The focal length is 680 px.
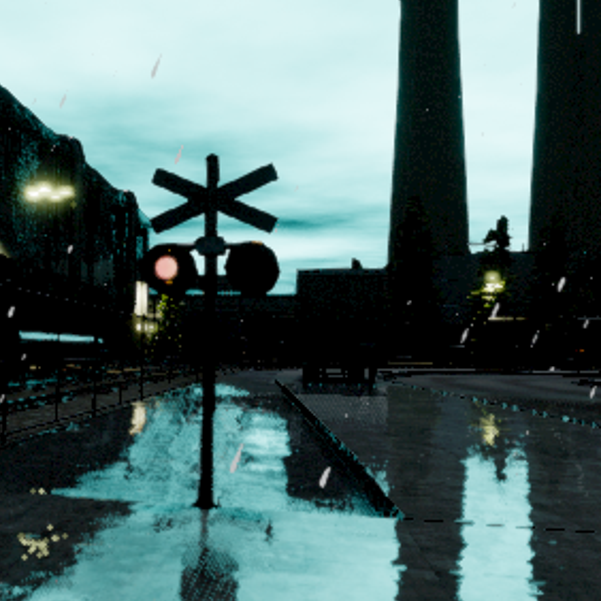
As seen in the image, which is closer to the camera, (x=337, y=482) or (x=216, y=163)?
(x=216, y=163)

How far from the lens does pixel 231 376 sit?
3720 cm

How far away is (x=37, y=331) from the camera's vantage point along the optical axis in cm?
2319

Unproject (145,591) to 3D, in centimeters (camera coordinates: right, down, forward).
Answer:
(-81, 151, 339)

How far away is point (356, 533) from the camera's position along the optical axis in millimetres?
4901

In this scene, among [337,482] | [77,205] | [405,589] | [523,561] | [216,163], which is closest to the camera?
[405,589]

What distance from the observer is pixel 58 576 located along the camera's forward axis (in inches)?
137

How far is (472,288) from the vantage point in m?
86.4

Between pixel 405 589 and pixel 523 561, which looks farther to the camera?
pixel 523 561

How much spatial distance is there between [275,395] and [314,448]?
580 inches

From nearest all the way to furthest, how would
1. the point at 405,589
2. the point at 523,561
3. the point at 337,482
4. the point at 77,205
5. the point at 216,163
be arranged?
the point at 405,589 < the point at 523,561 < the point at 216,163 < the point at 337,482 < the point at 77,205

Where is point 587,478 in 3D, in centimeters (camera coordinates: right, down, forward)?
(284, 187, 787)

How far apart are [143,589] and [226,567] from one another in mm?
610

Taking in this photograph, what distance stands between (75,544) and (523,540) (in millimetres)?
3049

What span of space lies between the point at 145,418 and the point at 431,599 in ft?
33.9

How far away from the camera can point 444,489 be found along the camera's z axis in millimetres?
6755

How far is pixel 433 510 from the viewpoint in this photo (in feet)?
19.0

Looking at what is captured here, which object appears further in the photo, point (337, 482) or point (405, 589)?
point (337, 482)

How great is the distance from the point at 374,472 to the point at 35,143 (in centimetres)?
4166

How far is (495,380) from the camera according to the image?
46.0 m

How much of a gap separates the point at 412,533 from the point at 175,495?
9.71 feet

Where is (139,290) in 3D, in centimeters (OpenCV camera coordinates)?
(-1818, -100, 7380)

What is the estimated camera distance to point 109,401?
1559cm
